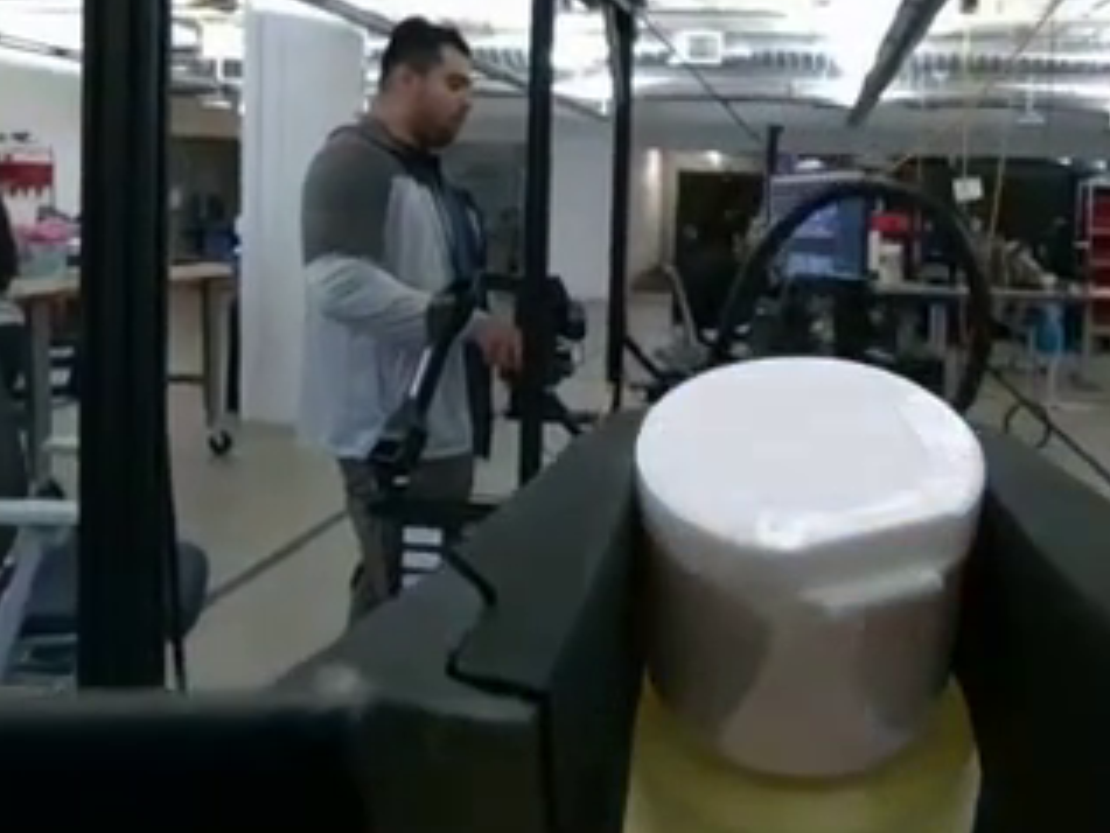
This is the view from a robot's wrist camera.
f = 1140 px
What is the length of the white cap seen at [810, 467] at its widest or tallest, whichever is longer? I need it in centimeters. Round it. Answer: roughly 3 centimeters
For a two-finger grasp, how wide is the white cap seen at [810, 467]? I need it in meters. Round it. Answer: roughly 0.02 meters
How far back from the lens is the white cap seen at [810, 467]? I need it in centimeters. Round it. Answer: roughly 9 centimeters
